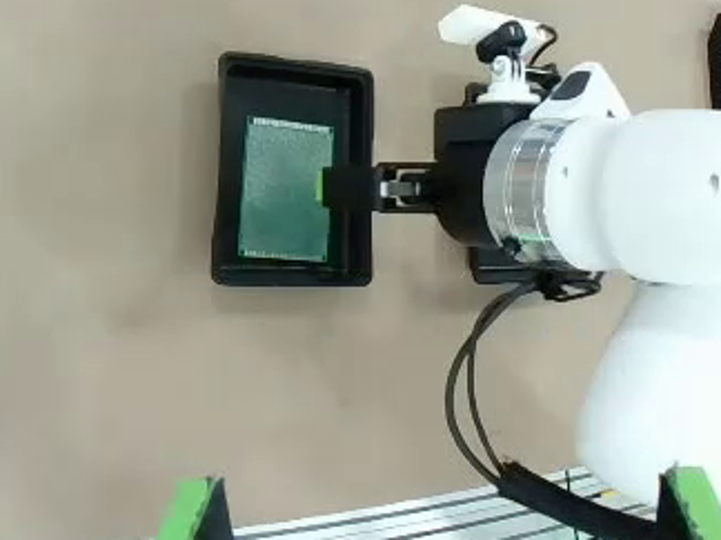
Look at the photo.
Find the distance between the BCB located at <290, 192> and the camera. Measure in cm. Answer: roughly 68.7 centimetres
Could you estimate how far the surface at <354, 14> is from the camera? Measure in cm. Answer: roughly 71.5 centimetres
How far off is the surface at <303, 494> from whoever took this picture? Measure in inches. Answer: roughly 27.1 inches
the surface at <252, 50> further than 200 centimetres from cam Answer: nope
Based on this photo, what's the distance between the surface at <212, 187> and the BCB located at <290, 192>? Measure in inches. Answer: roughly 2.7 inches
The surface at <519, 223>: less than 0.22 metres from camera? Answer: nope
